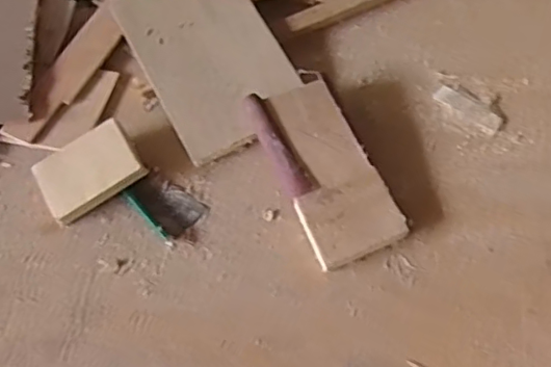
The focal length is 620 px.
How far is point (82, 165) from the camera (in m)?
0.48
